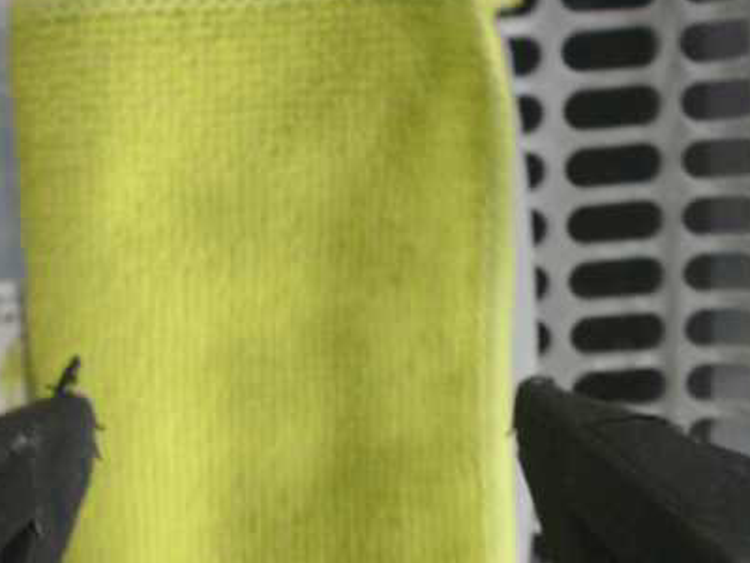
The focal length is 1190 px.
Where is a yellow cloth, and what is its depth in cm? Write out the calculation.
Pixel: (276, 351)
Edges: (29, 368), (511, 361)
Span in the image = √((511 - 29)² + (368 - 361)²) = 482 px
Real span ≈ 8.4 cm
Distance from the camera = focal length × real span / span in the image = 1190 × 8.4 / 482 = 20.7 cm
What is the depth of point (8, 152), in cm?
22.1
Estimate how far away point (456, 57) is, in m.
0.204
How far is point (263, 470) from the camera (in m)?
0.211
